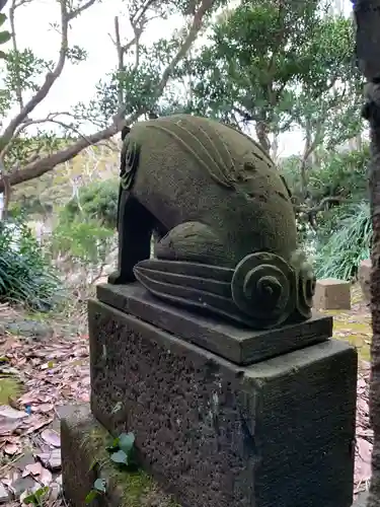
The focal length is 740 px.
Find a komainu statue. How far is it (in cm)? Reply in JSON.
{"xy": [210, 224], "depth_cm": 183.7}
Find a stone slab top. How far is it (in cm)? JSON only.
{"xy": [216, 330], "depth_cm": 176.5}
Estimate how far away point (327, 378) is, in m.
1.789
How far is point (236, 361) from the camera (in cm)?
171.3
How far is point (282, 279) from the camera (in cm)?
175.0
